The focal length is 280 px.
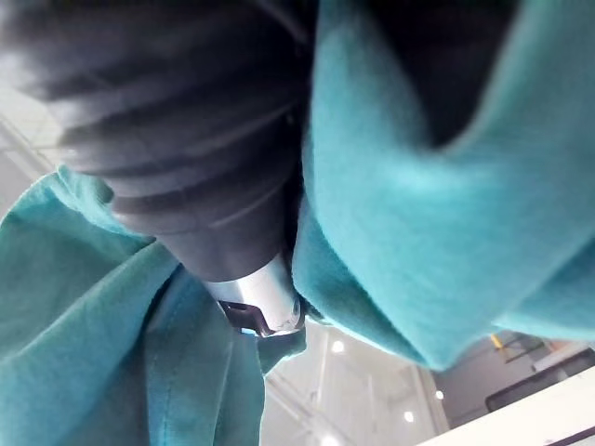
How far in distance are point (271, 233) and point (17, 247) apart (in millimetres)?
107

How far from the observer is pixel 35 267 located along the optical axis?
98 millimetres

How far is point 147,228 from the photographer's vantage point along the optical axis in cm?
6.3

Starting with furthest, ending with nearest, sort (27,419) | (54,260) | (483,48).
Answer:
(54,260) → (27,419) → (483,48)

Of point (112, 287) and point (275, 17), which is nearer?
point (275, 17)

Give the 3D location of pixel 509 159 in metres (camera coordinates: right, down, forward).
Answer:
(0.035, -0.012, 0.045)

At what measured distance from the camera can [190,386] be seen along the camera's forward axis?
79 mm

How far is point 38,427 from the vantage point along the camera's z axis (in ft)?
0.226

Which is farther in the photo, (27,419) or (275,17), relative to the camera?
(27,419)

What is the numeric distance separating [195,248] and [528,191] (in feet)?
0.217

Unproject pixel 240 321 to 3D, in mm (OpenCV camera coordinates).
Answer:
(-15, 27, 84)

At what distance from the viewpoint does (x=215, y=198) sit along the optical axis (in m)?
0.060

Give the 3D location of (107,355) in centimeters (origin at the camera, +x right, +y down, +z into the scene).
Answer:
(-5.0, 3.3, 7.6)

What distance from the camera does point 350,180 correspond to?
0.055 metres

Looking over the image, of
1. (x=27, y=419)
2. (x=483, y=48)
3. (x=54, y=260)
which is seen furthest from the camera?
(x=54, y=260)

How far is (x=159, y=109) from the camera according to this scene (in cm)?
4.9

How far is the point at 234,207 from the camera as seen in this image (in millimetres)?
62

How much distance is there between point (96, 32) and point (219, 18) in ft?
0.059

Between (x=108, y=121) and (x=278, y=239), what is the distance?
4.2 centimetres

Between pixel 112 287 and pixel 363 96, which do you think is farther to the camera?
pixel 112 287

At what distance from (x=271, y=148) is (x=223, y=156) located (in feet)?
0.034

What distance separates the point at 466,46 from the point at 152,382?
0.103 m

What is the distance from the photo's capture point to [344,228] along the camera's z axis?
6.0 cm
